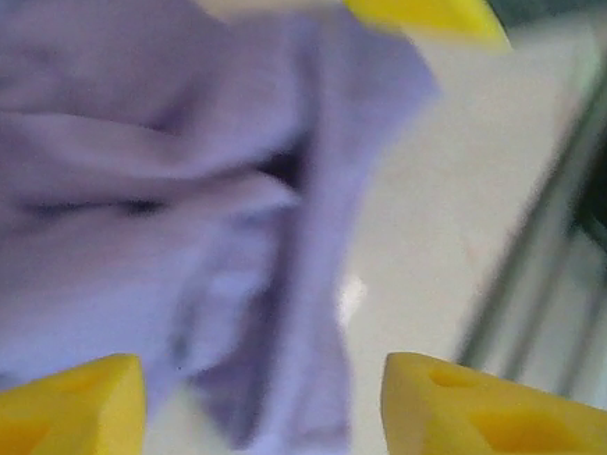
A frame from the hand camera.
**distance from fingertips to the t-shirt at (88,121) in m?**
0.088 m.

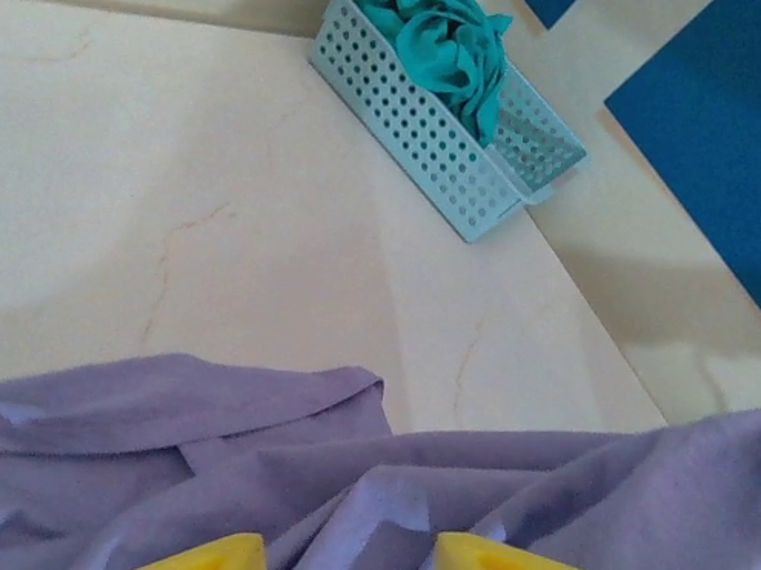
**distance from fingertips to the t-shirt at (126,434) in m?**
0.267 m.

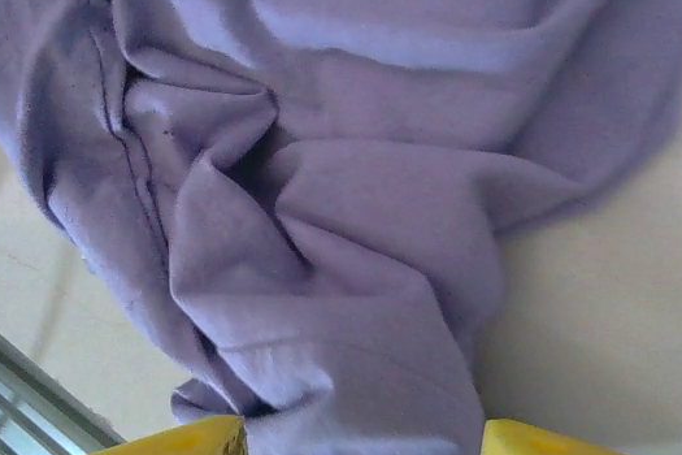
**distance from fingertips to the t-shirt at (373,142) in m?**
0.083 m.

